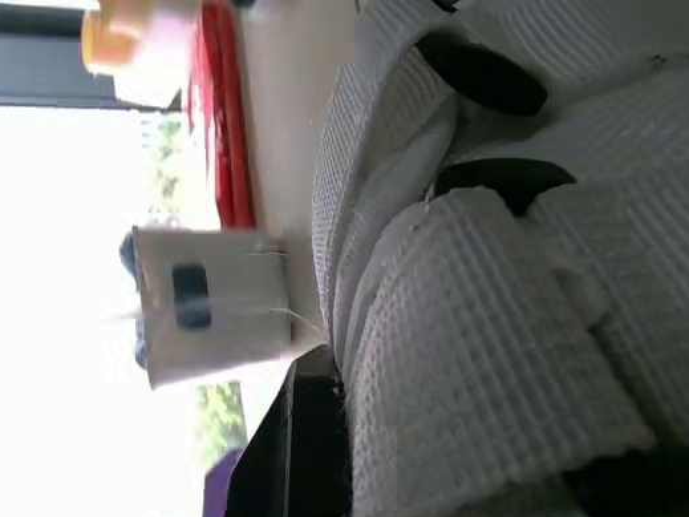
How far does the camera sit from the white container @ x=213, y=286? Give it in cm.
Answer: I'd estimate 31.6 centimeters.
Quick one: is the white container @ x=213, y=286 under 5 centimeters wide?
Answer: no
